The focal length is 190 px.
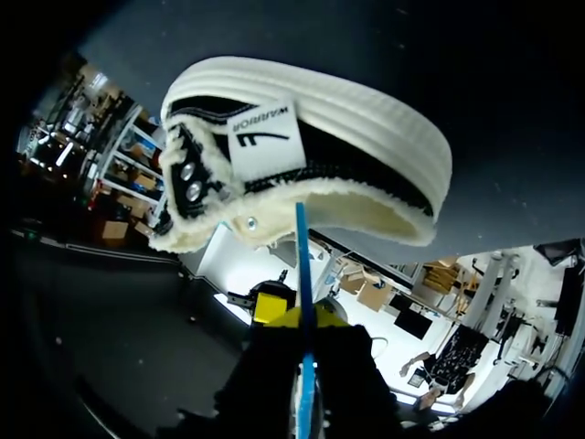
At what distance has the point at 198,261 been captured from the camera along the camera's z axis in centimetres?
392.6

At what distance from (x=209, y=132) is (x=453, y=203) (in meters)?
0.170

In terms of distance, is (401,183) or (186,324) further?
(186,324)

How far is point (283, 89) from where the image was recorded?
0.075m

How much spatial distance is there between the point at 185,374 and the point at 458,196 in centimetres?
383.4

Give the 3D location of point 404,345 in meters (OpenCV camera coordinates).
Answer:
(1.759, 1.968, 2.641)

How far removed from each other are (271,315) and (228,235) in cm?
409.4

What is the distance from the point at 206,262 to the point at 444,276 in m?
4.709

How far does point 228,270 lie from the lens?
3833 millimetres

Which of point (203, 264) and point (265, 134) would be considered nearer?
point (265, 134)

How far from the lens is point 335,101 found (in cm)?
7.1

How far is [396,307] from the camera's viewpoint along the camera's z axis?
2778 millimetres

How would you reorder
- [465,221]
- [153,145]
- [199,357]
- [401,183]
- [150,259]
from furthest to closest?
1. [150,259]
2. [199,357]
3. [153,145]
4. [465,221]
5. [401,183]

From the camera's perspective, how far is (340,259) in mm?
1524

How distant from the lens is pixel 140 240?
9.104 ft

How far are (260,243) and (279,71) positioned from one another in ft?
0.418

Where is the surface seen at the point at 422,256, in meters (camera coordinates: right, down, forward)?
(0.194, 0.037, 0.273)

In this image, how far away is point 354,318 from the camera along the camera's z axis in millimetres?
2965

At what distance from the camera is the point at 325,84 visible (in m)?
0.072

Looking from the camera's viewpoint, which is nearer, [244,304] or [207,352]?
[244,304]

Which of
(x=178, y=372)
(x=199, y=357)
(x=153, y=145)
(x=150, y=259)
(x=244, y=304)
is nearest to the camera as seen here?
(x=244, y=304)

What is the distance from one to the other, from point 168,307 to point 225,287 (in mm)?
1503

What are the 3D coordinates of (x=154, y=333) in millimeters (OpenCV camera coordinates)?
(-2774, 1838, 2365)
